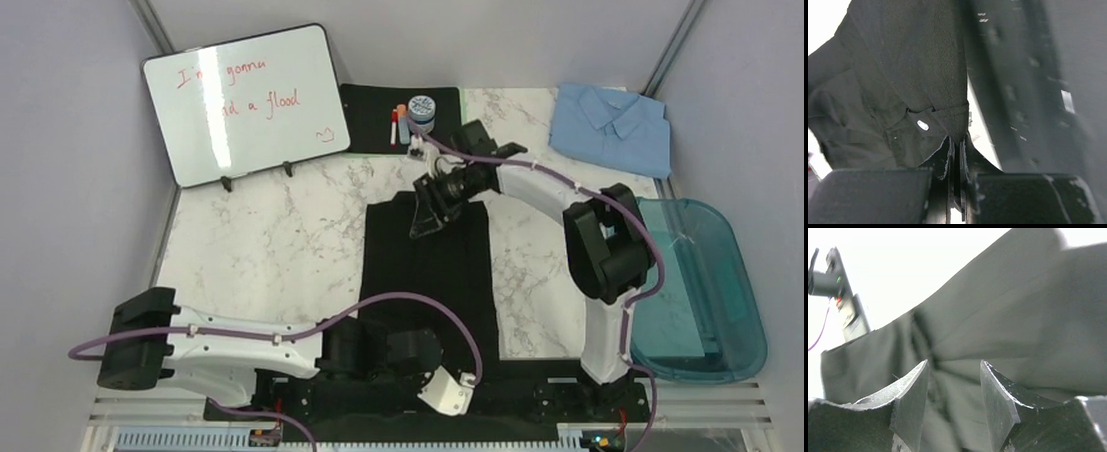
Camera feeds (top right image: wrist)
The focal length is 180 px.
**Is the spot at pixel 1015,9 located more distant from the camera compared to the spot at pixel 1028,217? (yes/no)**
yes

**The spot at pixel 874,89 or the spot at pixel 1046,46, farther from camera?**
spot at pixel 874,89

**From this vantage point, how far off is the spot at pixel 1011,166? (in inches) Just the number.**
9.1

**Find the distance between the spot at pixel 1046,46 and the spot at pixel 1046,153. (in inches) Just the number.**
4.5

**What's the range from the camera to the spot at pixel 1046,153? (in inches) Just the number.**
8.0

